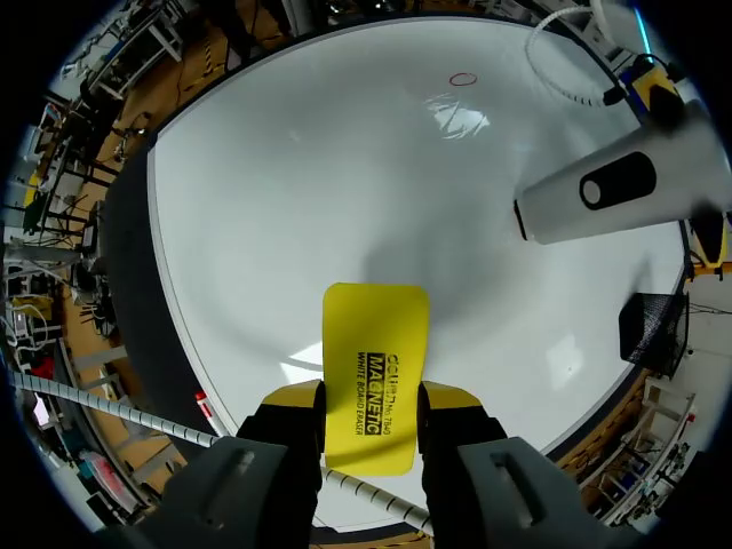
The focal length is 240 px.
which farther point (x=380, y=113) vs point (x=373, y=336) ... point (x=380, y=113)
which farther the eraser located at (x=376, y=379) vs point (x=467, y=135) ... point (x=467, y=135)
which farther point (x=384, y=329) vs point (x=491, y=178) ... point (x=491, y=178)
